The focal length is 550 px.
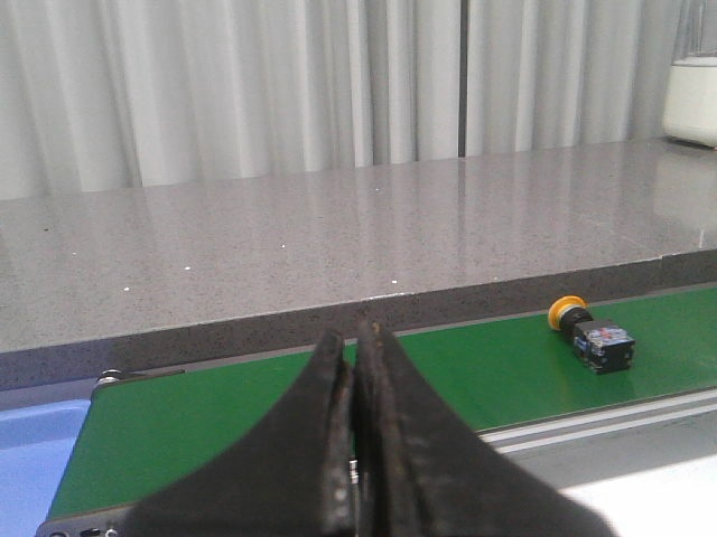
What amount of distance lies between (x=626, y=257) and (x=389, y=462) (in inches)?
24.97

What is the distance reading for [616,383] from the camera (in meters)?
0.45

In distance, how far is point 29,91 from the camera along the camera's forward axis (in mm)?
1015

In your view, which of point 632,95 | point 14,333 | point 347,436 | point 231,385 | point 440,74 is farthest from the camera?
point 632,95

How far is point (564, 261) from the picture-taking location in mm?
634

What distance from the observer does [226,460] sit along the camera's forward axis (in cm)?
6.6

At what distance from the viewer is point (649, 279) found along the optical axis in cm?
63.3

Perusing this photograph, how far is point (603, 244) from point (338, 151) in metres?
0.65

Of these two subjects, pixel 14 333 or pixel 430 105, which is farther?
pixel 430 105

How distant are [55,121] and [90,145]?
7.2cm

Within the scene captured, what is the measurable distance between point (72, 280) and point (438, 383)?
460mm

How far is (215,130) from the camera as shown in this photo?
3.641 ft

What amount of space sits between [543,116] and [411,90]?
32.7cm

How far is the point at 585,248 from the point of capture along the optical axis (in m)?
0.66

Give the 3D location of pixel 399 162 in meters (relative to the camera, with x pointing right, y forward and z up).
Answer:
(0.089, 1.218, 0.180)

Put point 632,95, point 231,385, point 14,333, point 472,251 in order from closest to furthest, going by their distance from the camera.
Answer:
point 231,385, point 14,333, point 472,251, point 632,95

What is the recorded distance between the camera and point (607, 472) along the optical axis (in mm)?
454

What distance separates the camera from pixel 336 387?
0.302 feet

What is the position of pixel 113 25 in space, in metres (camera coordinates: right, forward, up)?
(-0.445, 1.004, 0.396)

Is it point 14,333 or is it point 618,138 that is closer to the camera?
point 14,333

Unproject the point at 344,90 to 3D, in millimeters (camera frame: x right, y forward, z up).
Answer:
(-31, 1142, 319)

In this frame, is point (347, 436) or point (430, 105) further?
point (430, 105)

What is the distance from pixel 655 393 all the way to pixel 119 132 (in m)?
1.01
